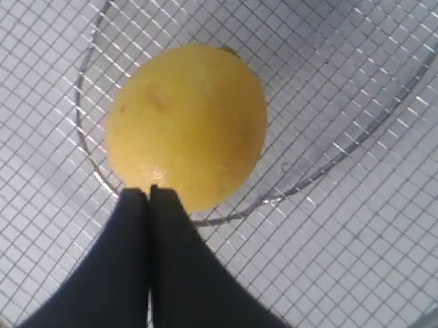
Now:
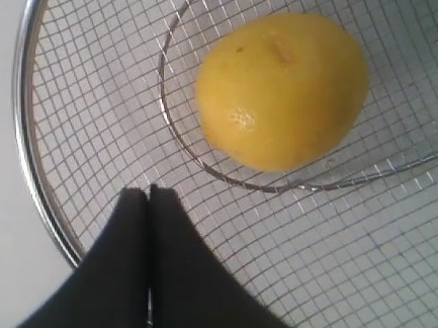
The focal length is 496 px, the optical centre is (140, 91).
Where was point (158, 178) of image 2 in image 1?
hidden
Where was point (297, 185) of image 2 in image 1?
[261, 201]
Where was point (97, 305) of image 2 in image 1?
on the gripper
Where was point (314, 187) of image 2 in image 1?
[277, 198]
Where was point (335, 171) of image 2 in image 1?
[290, 174]
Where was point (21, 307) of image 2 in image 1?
out of view
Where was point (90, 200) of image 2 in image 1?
hidden
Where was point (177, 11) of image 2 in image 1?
[73, 82]
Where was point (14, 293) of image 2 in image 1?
out of view
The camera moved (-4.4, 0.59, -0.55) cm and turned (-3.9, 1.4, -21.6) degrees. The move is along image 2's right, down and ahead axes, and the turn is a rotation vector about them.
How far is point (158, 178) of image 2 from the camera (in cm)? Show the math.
Same point in image 1: hidden, so can't triangulate
Depth ≈ 23.5 cm
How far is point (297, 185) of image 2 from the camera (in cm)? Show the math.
Same point in image 1: (261, 201)
Lens distortion: small
Without the rotation = (261, 201) rotated by (3.9, -1.4, 21.6) degrees = (205, 200)
Parallax in x = 205 − 297 = -92 px
Pixels from centre = 205 − 140 = 65 px
Depth = (focal length × move right − pixels from centre × move ahead) ÷ parallax = (496 × (-4.4) − 65 × (-0.55)) ÷ (-92) = (-2182.4 − (-35.75)) ÷ (-92) = -2146.65 ÷ (-92) = 23.3 cm
